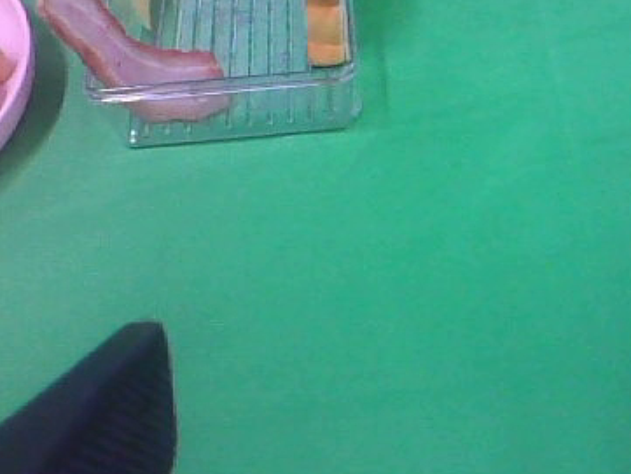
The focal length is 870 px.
From the lens, the tray seen at (250,100) is about 17.7 inches away.
The estimated distance from the surface at (156,403) to the tray seen at (250,100) is 13.6 inches.
The depth at the surface at (84,305) is 16.4 inches.
Seen from the camera, of the surface at (411,380) and the surface at (102,473) the further one is the surface at (411,380).
The estimated depth of the surface at (156,403) from the camera is 4.6 inches.
